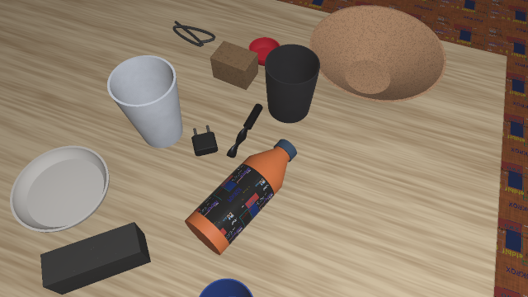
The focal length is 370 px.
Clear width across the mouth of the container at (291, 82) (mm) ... 71 millimeters
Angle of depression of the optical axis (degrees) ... 59 degrees
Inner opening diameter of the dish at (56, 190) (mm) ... 118 millimeters
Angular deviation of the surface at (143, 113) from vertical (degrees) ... 6 degrees
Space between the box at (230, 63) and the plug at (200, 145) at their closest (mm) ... 90 millimeters
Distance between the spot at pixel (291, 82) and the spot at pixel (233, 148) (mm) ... 143 millimeters
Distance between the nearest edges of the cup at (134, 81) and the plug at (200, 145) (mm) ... 16 millimeters
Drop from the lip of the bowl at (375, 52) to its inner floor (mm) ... 59 millimeters
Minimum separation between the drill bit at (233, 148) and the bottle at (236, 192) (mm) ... 30 millimeters
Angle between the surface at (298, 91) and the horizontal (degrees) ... 88 degrees
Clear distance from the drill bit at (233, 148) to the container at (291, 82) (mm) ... 8 millimeters
